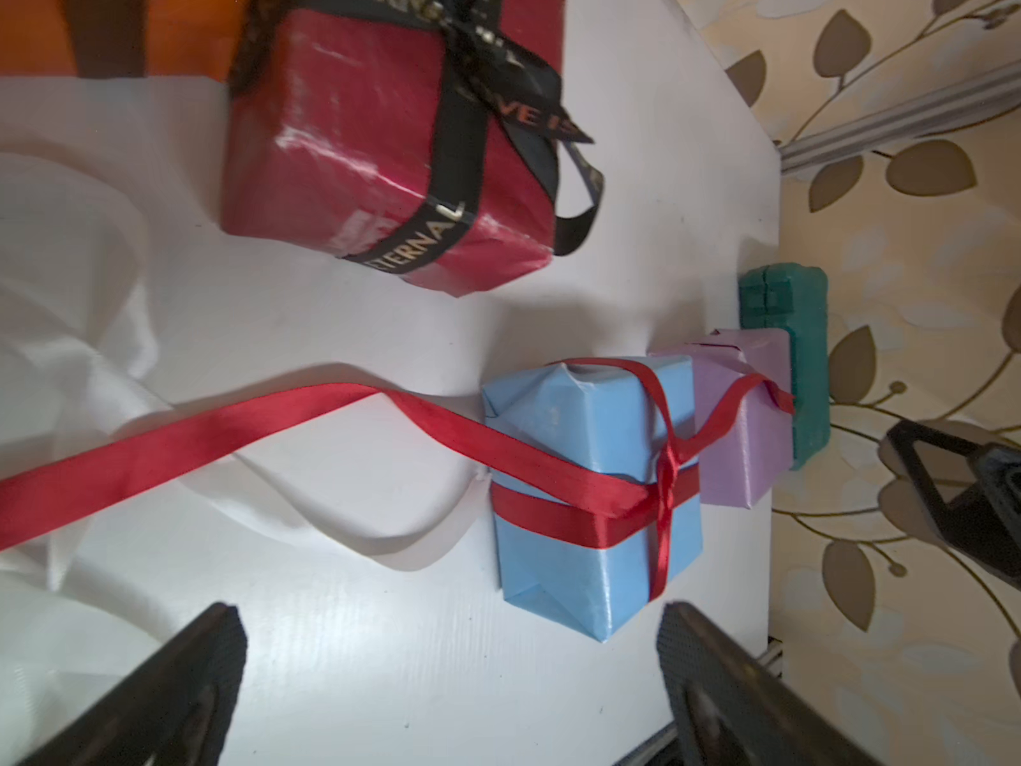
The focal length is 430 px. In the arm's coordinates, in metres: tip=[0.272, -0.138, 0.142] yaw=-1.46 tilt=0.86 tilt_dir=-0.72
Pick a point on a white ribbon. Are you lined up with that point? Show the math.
White ribbon: at (112, 386)
Going straight down, the gripper lands at: (267, 516)
Error right in the picture ≈ -0.057 m
Error up in the picture ≈ 0.054 m
Picture right, in the arm's axes = (cos(yaw), sin(yaw)) = (cos(-1.46), sin(-1.46)) = (0.111, -0.994)
Picture up, in the arm's axes = (-sin(yaw), cos(yaw)) = (0.994, 0.111)
Move = error right × picture right + error up × picture up = -0.057 × (0.111, -0.994) + 0.054 × (0.994, 0.111) = (0.047, 0.063) m
Goal = tip + move = (0.272, -0.138) + (0.047, 0.063) = (0.319, -0.075) m
Length of the move = √(0.047² + 0.063²) = 0.079 m
Lined up (within 0.02 m)? 0.079 ≥ 0.02, so no
